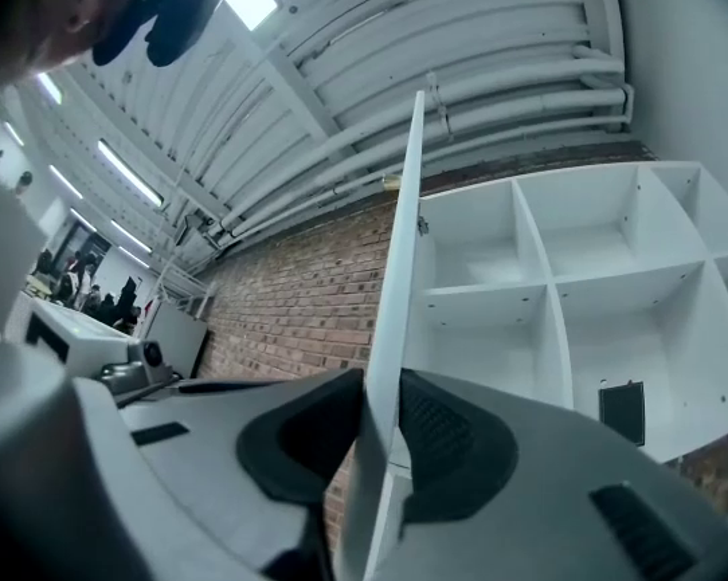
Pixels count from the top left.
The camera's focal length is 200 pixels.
How far do you reckon point (341, 224) is from point (517, 224)? Give it in centimeters.
=> 110.0 cm.
Using depth, how far is point (227, 294) from point (392, 97)? Give it in centimeters.
=> 231.1 cm.
Find the open cabinet door. Give the pixel, then the depth in centimeters.
=> (394, 297), 11.0 cm
